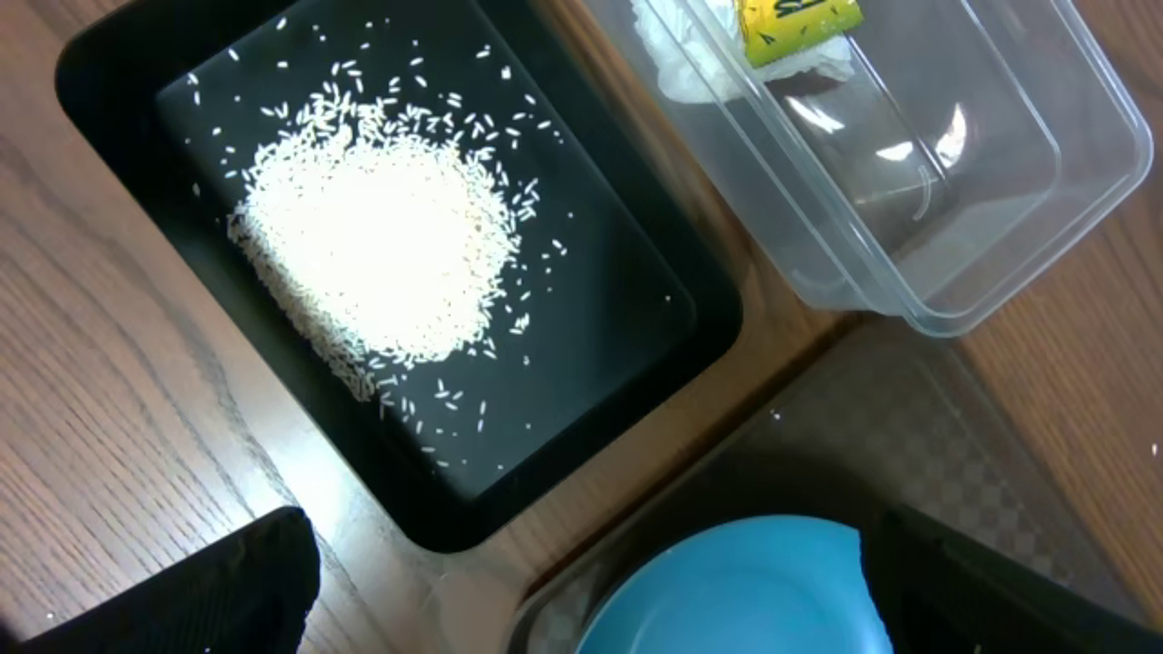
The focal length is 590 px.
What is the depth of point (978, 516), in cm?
33.6
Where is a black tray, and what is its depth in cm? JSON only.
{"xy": [640, 317], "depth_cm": 31.0}
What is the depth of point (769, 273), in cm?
32.1
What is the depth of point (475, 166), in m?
0.296
